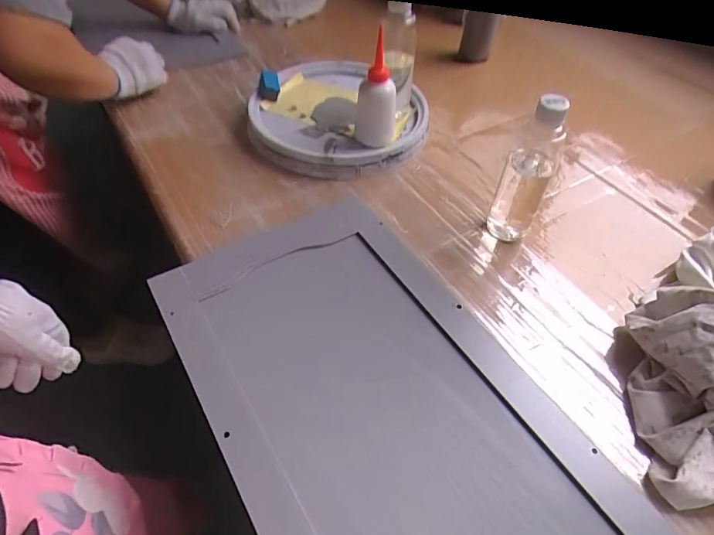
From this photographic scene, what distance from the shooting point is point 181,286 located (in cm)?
54.0

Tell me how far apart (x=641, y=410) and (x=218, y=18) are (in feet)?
3.432

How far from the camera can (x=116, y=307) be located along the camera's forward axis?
127.0 centimetres

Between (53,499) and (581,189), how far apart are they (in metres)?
0.754

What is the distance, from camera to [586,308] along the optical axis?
1.794 feet

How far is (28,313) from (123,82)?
0.512 m

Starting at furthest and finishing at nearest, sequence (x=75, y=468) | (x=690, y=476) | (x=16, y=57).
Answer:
(x=16, y=57), (x=75, y=468), (x=690, y=476)

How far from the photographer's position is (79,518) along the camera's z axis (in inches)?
17.22

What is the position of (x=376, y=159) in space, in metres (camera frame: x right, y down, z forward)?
(0.029, -0.161, 0.687)

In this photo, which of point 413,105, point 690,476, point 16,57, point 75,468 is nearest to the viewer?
point 690,476

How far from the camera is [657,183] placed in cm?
69.9

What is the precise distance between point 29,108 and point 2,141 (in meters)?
0.075

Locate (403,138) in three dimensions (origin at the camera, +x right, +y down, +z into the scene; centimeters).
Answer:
(7.1, -19.5, 69.9)

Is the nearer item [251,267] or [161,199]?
[251,267]

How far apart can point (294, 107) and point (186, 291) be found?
0.373 metres

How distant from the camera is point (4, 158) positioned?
74.3 cm

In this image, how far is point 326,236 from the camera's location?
1.946ft

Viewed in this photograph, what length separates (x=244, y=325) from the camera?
524mm

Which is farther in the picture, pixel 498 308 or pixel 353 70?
pixel 353 70

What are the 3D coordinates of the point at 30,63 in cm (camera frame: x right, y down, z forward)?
(-42.3, -26.5, 59.7)

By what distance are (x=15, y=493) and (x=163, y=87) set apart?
0.656 m

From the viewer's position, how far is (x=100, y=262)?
1.210 metres

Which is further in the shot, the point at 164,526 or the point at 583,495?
the point at 164,526
